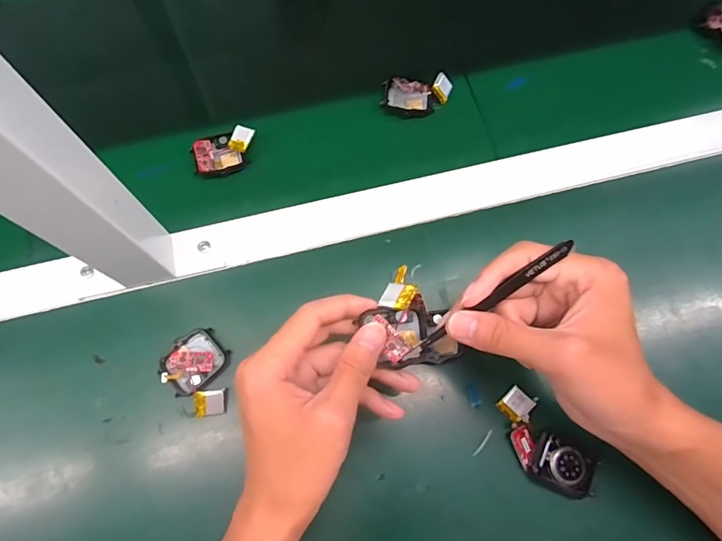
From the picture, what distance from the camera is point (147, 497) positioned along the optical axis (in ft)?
0.984

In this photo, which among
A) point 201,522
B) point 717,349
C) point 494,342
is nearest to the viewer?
point 494,342

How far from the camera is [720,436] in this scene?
0.259 meters

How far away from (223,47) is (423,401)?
0.749 m

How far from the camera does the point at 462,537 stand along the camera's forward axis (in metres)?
0.306

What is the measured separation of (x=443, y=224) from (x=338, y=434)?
203 millimetres

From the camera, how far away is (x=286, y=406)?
239 mm

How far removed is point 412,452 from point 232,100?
0.762 m

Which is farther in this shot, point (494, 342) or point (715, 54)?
point (715, 54)

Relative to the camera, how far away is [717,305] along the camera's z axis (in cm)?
36.6

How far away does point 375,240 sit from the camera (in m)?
0.368

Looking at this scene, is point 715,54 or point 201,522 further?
point 715,54

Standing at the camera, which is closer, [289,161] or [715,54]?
[289,161]

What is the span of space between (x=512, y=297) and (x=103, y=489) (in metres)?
0.310

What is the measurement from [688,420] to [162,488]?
1.087 ft

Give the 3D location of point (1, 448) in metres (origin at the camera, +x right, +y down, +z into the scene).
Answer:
(-0.263, 0.130, 0.307)

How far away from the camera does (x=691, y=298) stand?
0.366 meters

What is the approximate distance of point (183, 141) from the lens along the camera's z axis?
38.1 centimetres

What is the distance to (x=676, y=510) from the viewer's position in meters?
0.308

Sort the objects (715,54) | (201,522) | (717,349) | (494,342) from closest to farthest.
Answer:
1. (494,342)
2. (201,522)
3. (717,349)
4. (715,54)

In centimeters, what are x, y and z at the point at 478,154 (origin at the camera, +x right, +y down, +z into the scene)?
(10.4, -10.5, 40.3)

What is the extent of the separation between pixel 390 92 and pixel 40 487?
419 mm

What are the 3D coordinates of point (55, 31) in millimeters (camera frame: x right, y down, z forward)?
(-356, -278, 493)
